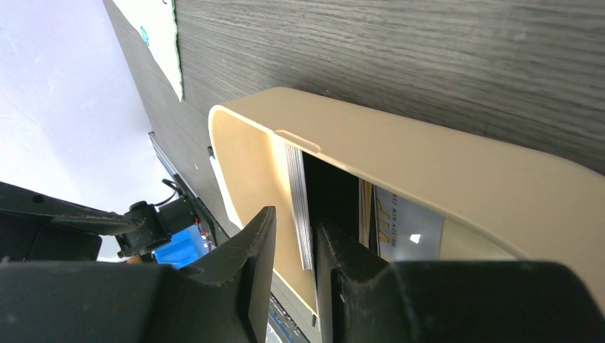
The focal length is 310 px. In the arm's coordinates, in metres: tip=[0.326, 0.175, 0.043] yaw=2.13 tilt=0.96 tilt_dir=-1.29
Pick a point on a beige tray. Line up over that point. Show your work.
Beige tray: pixel (517, 198)
Spot straight below the gripper: (344, 186)
Error right in the picture ≈ 0.077 m
Error up in the picture ≈ 0.058 m, after correcting for the viewing angle (in raw pixels, the point is below the landing spot)
Picture right, in the arm's axes = (cos(yaw), sin(yaw)) = (cos(2.13), sin(2.13)) = (-0.531, 0.848)
Picture up, in the arm's axes = (-sin(yaw), cos(yaw)) = (-0.848, -0.531)
Move = error right × picture right + error up × picture up = 0.077 × (-0.531, 0.848) + 0.058 × (-0.848, -0.531) = (-0.090, 0.034) m
New position = tip + move = (0.326, 0.175) + (-0.090, 0.034) = (0.236, 0.209) m
Length of the move = √((-0.090)² + 0.034²) = 0.096 m
Lined up to begin with (within 0.02 m)? 0.096 ≥ 0.02, so no
